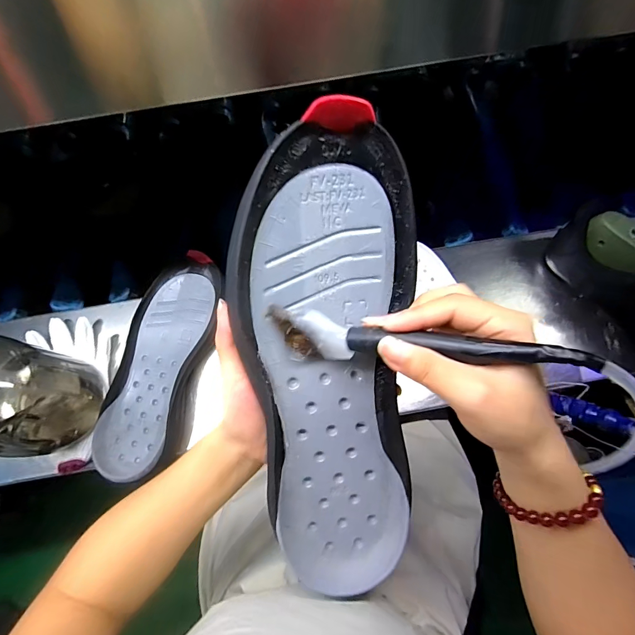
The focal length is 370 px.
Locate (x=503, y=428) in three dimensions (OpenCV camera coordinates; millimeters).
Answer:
(97, 57, 184)

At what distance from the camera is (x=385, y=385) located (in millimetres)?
250

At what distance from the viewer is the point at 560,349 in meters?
0.173

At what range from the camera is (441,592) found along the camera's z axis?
33.2cm

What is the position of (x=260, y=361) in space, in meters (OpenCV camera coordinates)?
(-0.037, 0.029, 0.245)

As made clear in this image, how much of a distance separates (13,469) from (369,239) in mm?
582

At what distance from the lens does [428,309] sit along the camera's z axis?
0.657 feet

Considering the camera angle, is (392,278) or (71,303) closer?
(392,278)

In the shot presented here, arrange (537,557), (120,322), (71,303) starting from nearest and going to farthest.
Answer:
(537,557) < (120,322) < (71,303)

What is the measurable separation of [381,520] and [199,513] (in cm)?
14.0

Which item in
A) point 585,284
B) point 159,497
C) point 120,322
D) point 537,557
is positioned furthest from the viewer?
point 120,322

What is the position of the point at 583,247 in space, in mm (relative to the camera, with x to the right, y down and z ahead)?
(347, -91, 474)

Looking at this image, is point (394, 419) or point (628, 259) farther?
point (628, 259)

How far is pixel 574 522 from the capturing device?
197 mm

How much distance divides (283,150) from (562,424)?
0.545 m

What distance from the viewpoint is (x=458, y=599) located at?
1.123ft

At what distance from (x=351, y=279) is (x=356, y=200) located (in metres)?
0.049

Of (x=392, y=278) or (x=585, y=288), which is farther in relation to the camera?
(x=585, y=288)

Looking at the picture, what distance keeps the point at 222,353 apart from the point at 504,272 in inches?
18.03

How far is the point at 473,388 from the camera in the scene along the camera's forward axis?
18.1cm

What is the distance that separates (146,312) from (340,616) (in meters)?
0.454

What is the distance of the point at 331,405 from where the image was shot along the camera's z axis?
256 millimetres

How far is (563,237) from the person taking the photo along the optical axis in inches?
19.65
